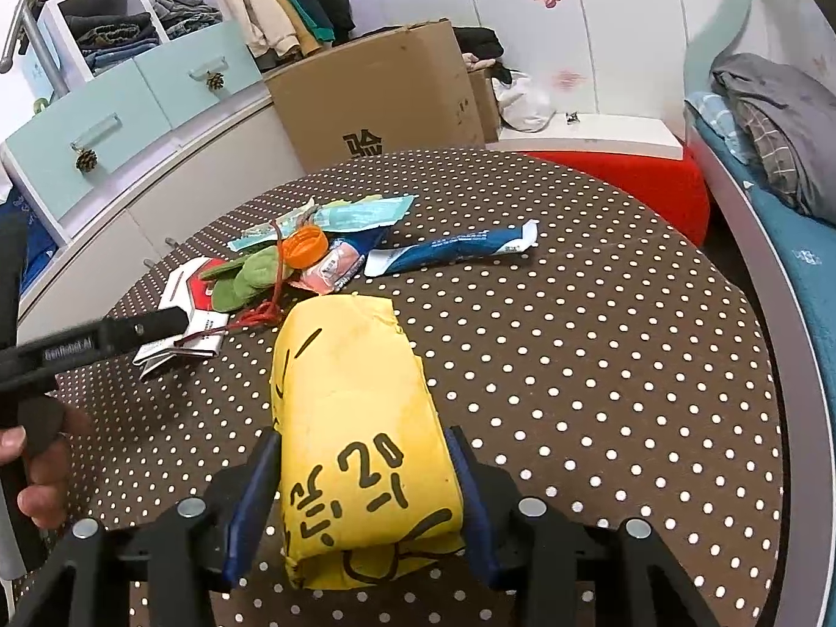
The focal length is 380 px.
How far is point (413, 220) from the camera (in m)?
0.265
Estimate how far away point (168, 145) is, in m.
0.777
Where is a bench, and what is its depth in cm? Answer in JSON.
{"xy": [604, 362], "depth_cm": 13.9}
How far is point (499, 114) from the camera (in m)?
1.087
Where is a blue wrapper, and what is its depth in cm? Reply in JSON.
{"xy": [452, 247], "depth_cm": 20.7}
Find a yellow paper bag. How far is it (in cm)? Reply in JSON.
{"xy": [360, 416], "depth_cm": 9.9}
